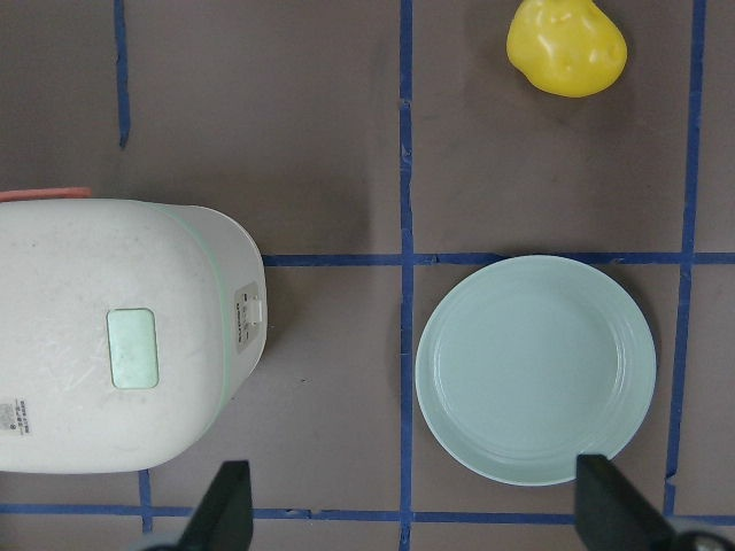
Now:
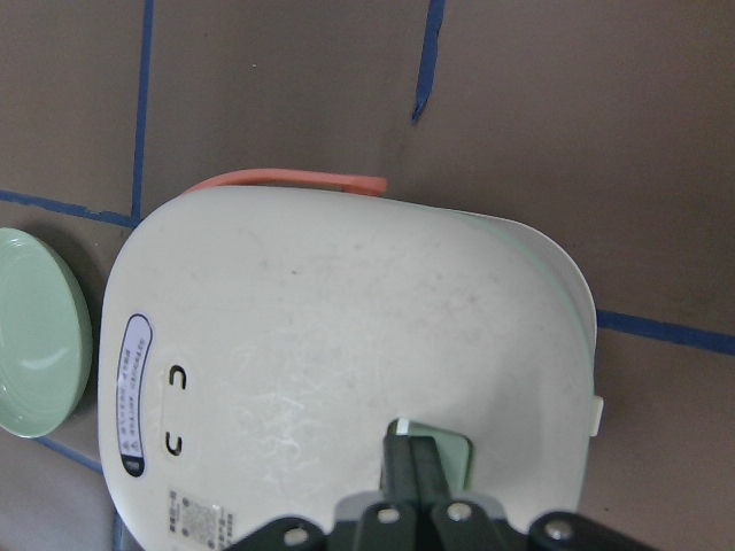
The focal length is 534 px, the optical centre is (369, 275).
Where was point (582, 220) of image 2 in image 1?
[248, 200]
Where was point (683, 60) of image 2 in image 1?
[282, 95]
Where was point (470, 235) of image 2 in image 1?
[132, 208]
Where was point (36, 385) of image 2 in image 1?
out of view
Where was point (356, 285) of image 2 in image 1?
[72, 244]
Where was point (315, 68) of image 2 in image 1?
[34, 114]
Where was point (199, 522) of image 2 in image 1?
[1, 416]
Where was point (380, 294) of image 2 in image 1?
[87, 246]
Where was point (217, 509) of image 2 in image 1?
[12, 401]
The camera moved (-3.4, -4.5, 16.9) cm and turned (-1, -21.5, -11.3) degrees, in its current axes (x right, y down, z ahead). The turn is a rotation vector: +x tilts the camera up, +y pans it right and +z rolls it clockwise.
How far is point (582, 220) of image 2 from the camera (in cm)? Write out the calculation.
Same point in image 1: (248, 200)
Lens distortion: small
Without the rotation = (248, 200) rotated by (1, 21.5, 11.3) degrees = (468, 189)
Parallax in x = 468 - 582 = -114 px
Pixels from centre = 468 - 369 = 99 px
Depth = (focal length * move right - pixels from centre * move ahead) / parallax = (534 * (-3.4) - 99 * 16.9) / (-114) = (-1815.6 - 1673.1) / (-114) = -3488.7 / (-114) = 30.6 cm
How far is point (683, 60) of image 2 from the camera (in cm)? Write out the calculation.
Same point in image 1: (282, 95)
Lens distortion: small
Without the rotation = (282, 95) rotated by (1, 21.5, 11.3) degrees = (523, 87)
Parallax in x = 523 - 683 = -160 px
Pixels from centre = 523 - 369 = 154 px
Depth = (focal length * move right - pixels from centre * move ahead) / parallax = (534 * (-3.4) - 154 * 16.9) / (-160) = (-1815.6 - 2602.6) / (-160) = -4418.2 / (-160) = 27.6 cm
